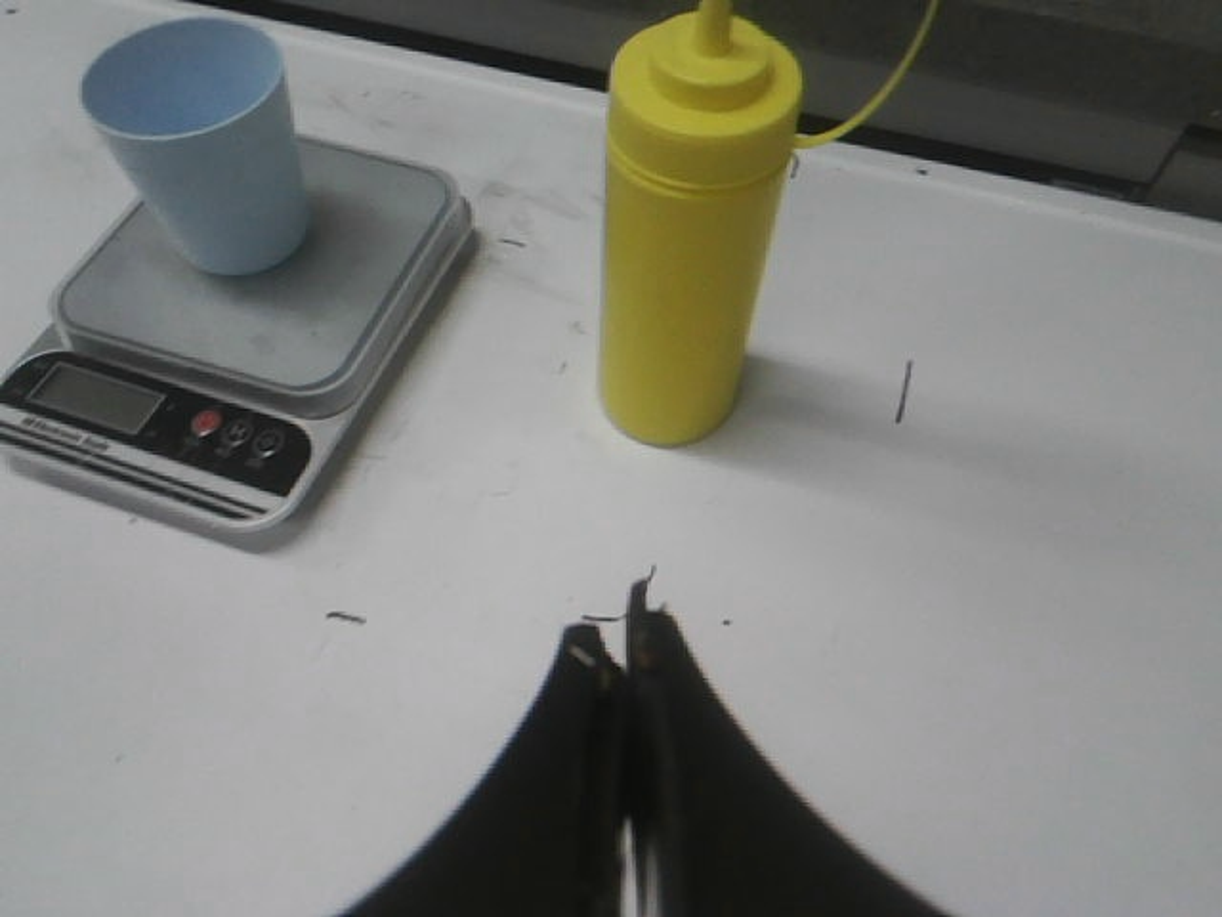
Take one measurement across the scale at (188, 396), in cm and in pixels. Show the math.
Actual size ~ 14.9 cm
Edge pixels: (98, 244), (371, 405)
Size in pixels = sqrt((371 - 98)**2 + (405 - 244)**2) = 317 px
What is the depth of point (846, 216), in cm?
50.3
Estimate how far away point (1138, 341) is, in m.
0.456
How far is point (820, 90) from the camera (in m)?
0.526
